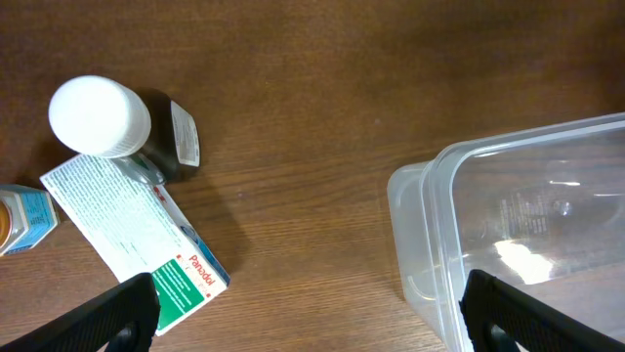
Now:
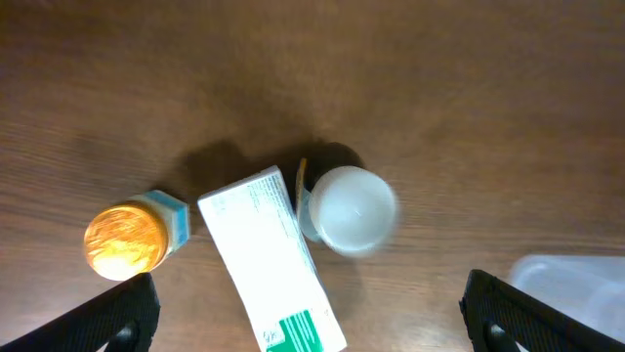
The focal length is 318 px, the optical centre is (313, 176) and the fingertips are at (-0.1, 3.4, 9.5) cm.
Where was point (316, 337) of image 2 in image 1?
[190, 284]
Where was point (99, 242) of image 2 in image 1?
out of view
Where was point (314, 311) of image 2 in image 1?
[181, 259]
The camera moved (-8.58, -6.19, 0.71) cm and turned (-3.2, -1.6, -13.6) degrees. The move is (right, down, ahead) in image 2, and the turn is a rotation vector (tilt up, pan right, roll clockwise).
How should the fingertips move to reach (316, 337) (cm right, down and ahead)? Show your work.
Match in image 1: (190, 284)
Lens distortion: small
Corrected for the turn = (190, 284) rotated by (3.2, 1.6, 13.6) degrees = (182, 234)
Disparity in x = 182 - 316 = -134 px
Pixels from centre = 182 - 313 = -131 px
Depth = (focal length × move right - pixels from centre × move ahead) / disparity = (318 × (-8.58) - (-131) × 0.71) / (-134) = (-2728.44 - (-93.01)) / (-134) = -2635.43 / (-134) = 19.7 cm
Right of the camera = (x - centre x) × depth / focal length = (316 - 313) × 19.7 / 318 = 0.2 cm
Down from the camera = (y - centre y) × depth / focal length = (337 - 176) × 19.7 / 318 = 10.0 cm
Offset = (right, down, depth) - fingertips = (0.2, 10.0, 19.7) - (-0.1, 3.4, 9.5) = (0.3, 6.6, 10.2) cm
Between the fingers? no
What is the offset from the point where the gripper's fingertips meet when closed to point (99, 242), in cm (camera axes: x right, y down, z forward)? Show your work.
Match in image 1: out of view, so can't triangulate
Depth by eye ≈ 15.8 cm
Right of the camera ≈ -10.8 cm
Down from the camera ≈ 3.3 cm
Offset = (right, down, depth) - fingertips = (-10.8, 3.3, 15.8) - (-0.1, 3.4, 9.5) = (-10.7, -0.1, 6.3) cm
Between the fingers? no
